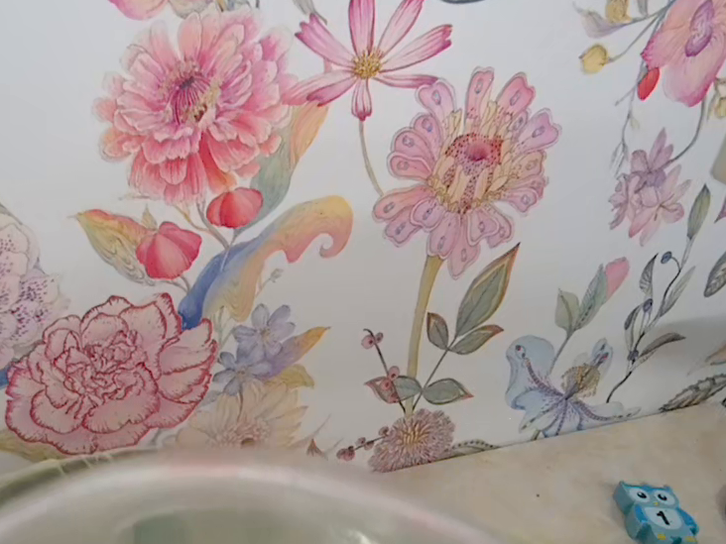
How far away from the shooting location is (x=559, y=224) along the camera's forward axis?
617mm

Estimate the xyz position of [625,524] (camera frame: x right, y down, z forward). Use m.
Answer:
(0.236, 0.224, 0.655)

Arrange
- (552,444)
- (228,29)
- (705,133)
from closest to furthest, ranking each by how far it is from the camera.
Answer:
1. (228,29)
2. (705,133)
3. (552,444)

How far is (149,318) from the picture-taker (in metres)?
0.459

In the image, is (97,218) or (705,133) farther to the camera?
(705,133)

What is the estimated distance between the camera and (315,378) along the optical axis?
55.7cm

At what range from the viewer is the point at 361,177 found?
1.633 feet

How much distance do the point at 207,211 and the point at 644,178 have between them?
1.270 ft

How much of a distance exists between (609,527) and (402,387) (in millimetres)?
230

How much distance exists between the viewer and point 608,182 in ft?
2.041

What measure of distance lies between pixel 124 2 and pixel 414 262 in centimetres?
28.2

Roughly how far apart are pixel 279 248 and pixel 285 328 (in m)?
0.065

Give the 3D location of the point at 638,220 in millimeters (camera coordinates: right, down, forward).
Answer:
(231, -35, 662)

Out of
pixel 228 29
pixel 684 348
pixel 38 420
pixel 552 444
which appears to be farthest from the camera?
pixel 684 348

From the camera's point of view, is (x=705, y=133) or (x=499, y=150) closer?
(x=499, y=150)

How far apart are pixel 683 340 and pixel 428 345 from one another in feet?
1.083

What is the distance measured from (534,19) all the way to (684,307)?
1.229 ft

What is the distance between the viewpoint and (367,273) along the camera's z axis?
0.537 metres

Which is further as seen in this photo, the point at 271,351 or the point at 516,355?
the point at 516,355

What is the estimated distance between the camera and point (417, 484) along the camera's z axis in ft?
2.126

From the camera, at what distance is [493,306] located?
62.3cm

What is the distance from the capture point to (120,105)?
394 millimetres

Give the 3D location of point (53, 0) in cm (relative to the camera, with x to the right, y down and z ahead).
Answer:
(-16.8, -13.5, 35.5)
